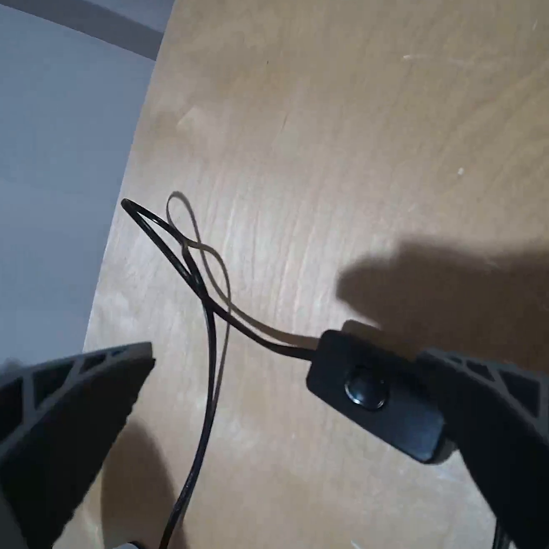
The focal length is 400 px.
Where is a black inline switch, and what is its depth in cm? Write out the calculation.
Pixel: (377, 393)
Edges: (363, 427), (405, 359)
Span in the image = sqrt((405 - 363)**2 + (427 - 359)**2) = 80 px
True span ~ 2.7 cm
Distance from the camera = focal length * true span / span in the image = 400 * 2.7 / 80 = 13.5 cm
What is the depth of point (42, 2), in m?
1.284
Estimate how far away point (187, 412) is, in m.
0.257
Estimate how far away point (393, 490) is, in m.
0.137
